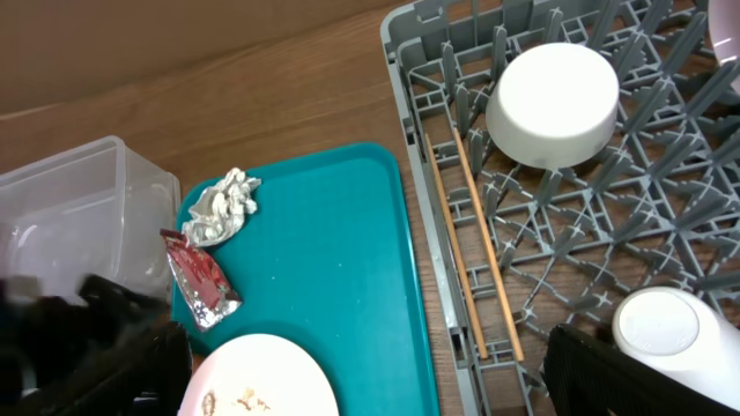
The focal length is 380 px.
The alignment correction needed for the upturned white bowl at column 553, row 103 in the gripper frame is 6.3 inches to the right and 0.7 inches up.
The side of the gripper that the crumpled wrapper is on is the left.
The white cup is positioned to the gripper's right.
The along-axis distance from the fingertips to the white cup works out to 4.3 inches.
With respect to the gripper tips, the lateral displacement of the red packet is 7.8 inches to the left.
Ignoring sideways offset, the red packet is ahead of the fingertips along the approach axis by 11.3 inches.
